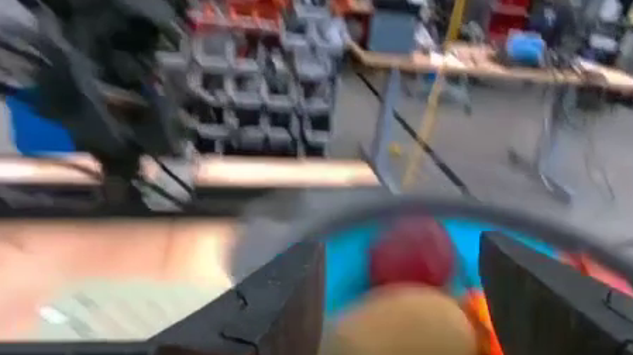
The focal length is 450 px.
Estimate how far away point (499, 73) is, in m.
2.212
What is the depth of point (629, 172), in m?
3.199
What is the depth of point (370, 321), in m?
0.180
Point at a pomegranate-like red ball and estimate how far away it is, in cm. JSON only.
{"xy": [413, 252], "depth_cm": 21.0}
